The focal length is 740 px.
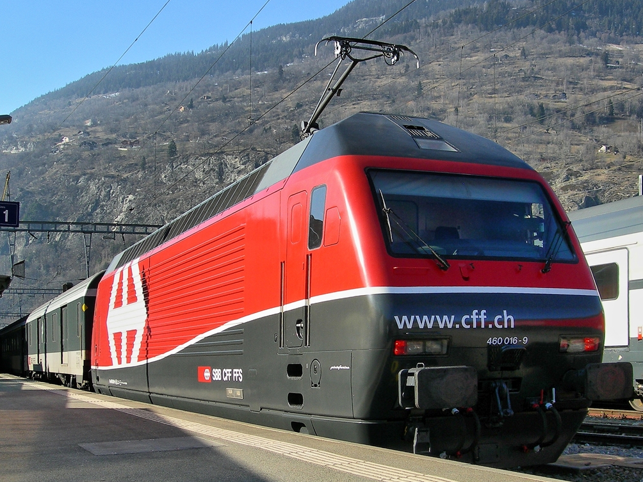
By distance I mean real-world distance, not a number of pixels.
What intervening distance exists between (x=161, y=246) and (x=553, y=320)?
27.4 ft

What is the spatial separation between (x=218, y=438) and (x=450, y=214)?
3276 mm

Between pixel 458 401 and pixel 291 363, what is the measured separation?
2.05 metres

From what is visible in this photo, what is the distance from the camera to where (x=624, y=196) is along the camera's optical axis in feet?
194

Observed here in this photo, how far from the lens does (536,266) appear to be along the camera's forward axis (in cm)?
700

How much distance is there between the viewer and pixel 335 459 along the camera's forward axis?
5925mm

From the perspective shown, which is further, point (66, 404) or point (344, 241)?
point (66, 404)

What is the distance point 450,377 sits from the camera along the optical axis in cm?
600

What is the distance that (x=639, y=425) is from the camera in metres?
11.7

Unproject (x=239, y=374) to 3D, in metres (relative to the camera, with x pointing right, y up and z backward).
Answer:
(-0.97, -1.59, -8.83)

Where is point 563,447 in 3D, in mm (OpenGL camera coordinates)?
(2325, -1983, -7062)

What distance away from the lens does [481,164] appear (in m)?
7.50

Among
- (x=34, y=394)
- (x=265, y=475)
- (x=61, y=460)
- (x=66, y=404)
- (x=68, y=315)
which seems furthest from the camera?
(x=68, y=315)

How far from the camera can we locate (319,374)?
6.96m

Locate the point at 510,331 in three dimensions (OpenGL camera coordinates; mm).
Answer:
(1693, -816, -6623)

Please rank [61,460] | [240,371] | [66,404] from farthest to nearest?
[66,404]
[240,371]
[61,460]

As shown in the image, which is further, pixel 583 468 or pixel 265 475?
pixel 583 468

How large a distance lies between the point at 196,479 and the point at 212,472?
0.25 meters

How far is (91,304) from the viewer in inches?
827

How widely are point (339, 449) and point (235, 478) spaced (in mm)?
1196

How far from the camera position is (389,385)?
6.25 metres

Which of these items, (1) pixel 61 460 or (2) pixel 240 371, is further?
(2) pixel 240 371

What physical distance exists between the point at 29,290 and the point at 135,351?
48.0 meters
